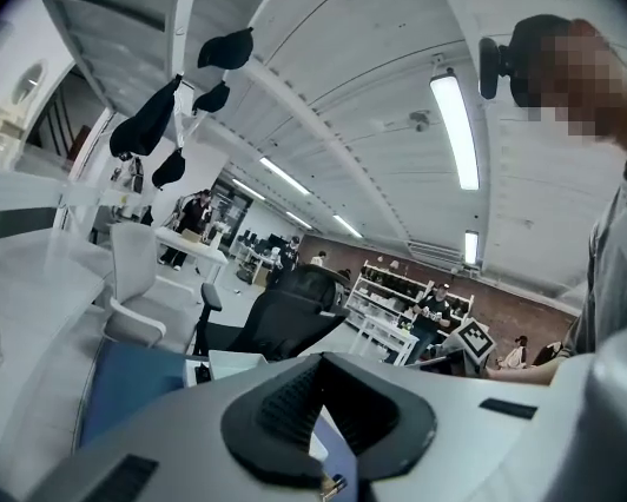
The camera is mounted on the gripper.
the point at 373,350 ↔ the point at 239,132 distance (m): 5.4
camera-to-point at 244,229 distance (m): 4.7
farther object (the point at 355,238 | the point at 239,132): point at 355,238
